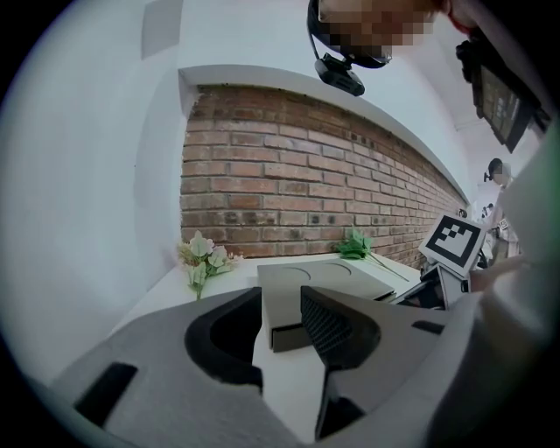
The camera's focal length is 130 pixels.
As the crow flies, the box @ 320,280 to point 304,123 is 23.1 inches.
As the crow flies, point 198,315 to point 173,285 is 13.0 inches.
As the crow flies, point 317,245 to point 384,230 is 18.1 inches.
